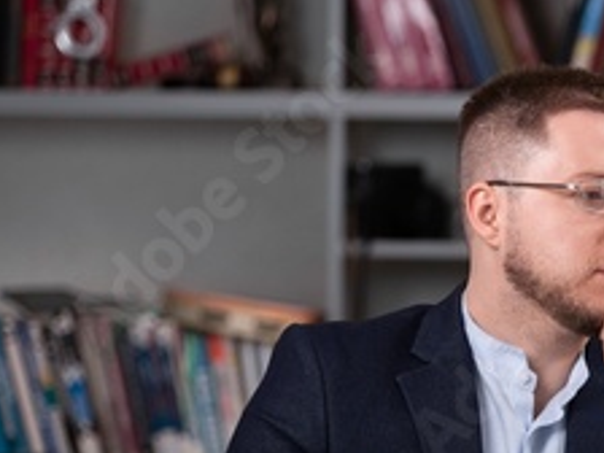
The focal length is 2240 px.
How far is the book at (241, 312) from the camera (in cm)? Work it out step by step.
Edges: (163, 297), (320, 319)
Real size ≈ 29.8 cm
Size in pixels = √((320 - 163)² + (319 - 297)²) = 159 px
Distance = focal length × real size / size in pixels = 2240 × 29.8 / 159 = 419.8 cm
